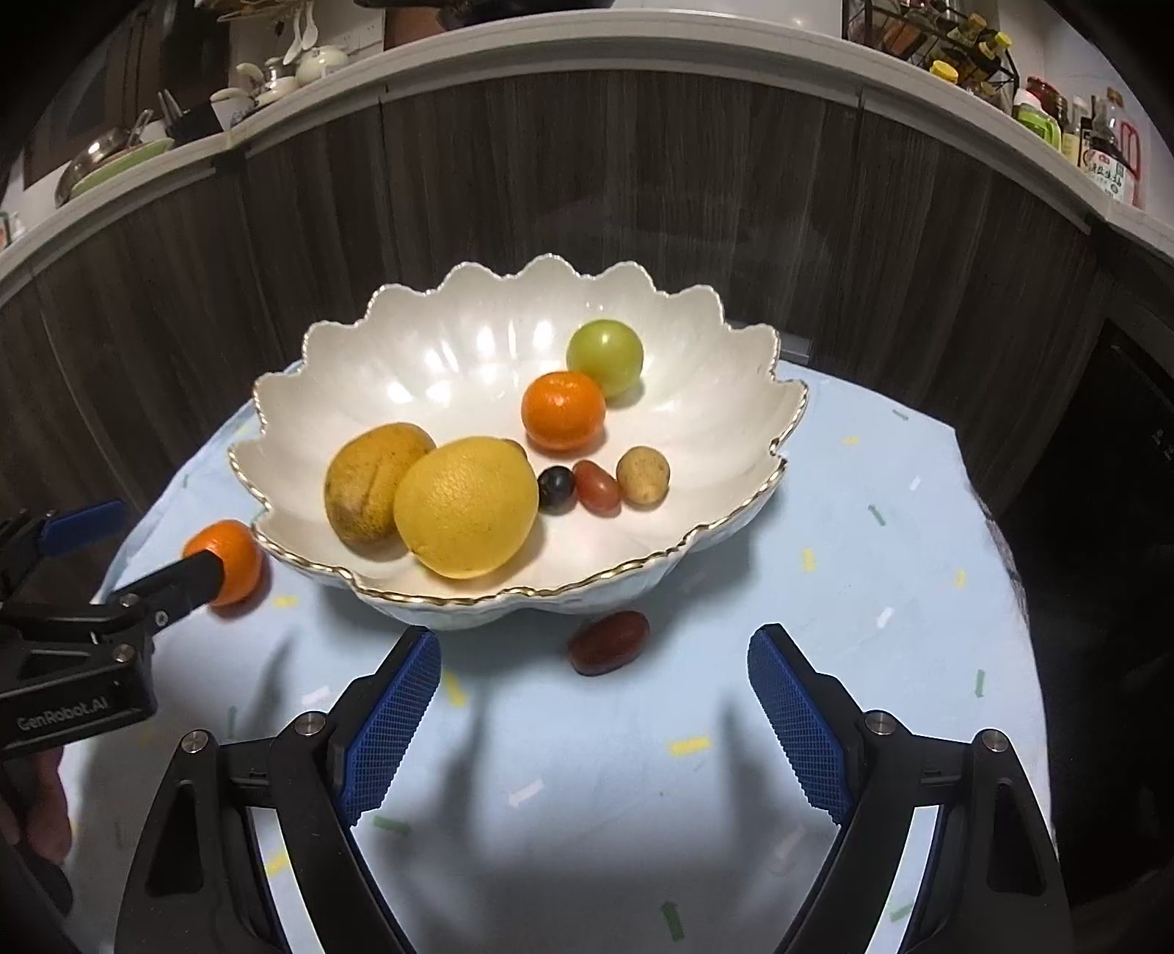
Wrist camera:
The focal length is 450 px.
Is the lemon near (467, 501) too wide to fit in a gripper that opens to 3.2 centimeters? Return a boolean.
true
Does the lemon lie closer to the camera than the green fruit near (605, 349), or farther from it?
closer
In the photo, compared with the lemon, is the green fruit near (605, 349) down or up?
up
Using the wrist camera's axes, express the position of the lemon near (467, 501) relative to the small dark round fruit near (556, 481) as left/right, up/down and forward/back distances.
2.8 centimeters left, then 1.0 centimeters down, then 5.3 centimeters back
